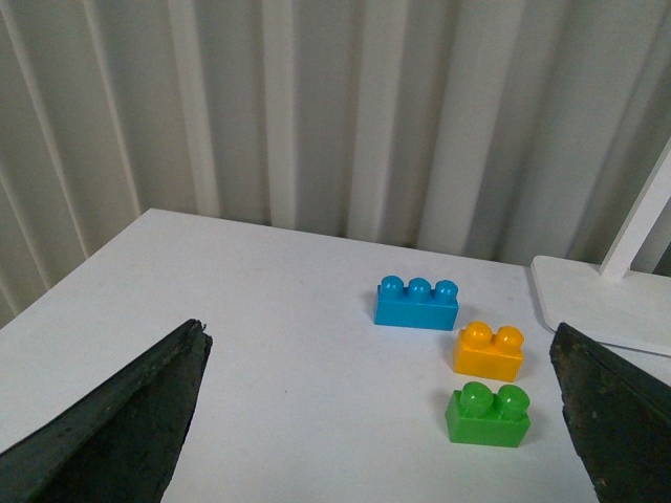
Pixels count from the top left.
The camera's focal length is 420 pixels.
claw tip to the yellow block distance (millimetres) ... 368
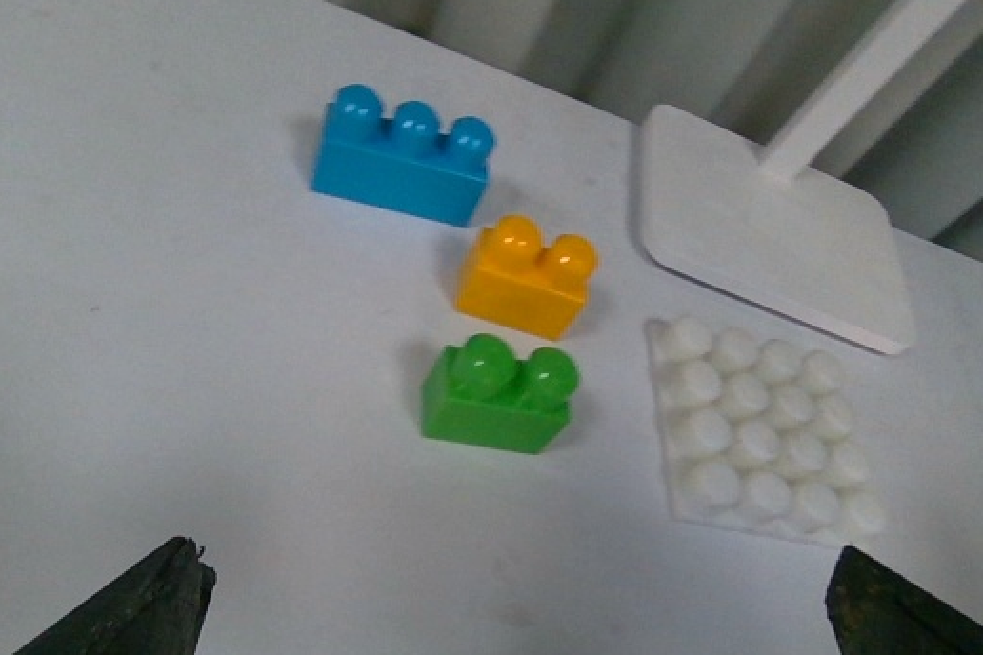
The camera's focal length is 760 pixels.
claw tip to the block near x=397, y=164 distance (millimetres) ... 355
